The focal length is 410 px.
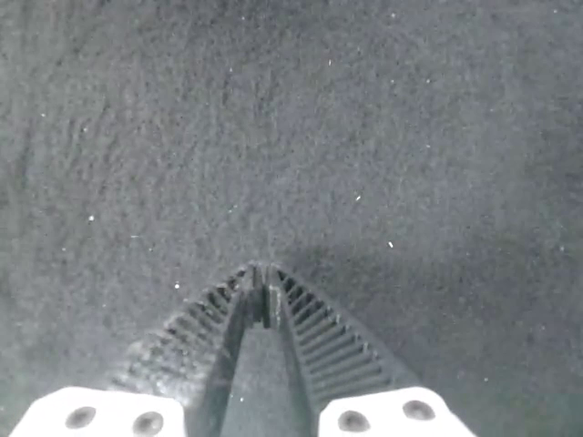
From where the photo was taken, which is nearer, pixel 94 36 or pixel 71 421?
pixel 71 421

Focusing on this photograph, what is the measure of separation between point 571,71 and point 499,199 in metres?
0.058

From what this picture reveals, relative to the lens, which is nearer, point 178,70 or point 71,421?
point 71,421

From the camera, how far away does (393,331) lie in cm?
14.6

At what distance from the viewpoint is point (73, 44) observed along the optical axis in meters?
0.153

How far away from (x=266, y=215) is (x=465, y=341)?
0.275ft

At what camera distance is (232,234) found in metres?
0.143

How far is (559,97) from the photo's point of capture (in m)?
0.158

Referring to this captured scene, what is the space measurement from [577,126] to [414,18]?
75mm

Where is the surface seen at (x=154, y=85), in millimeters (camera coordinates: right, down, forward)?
(-46, -44, 144)

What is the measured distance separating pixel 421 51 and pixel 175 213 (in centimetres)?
10.9

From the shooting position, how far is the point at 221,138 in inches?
5.67

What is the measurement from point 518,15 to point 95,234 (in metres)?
0.174

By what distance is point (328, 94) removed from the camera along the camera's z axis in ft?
0.483

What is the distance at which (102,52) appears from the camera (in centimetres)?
15.4

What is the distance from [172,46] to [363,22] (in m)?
0.071

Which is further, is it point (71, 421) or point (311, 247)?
point (311, 247)

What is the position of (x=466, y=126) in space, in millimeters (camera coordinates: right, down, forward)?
(69, -33, 158)

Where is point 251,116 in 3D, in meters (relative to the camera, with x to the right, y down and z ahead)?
(-0.012, -0.033, 0.145)

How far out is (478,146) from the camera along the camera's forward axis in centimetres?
15.8

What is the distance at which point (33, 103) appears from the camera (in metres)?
0.151
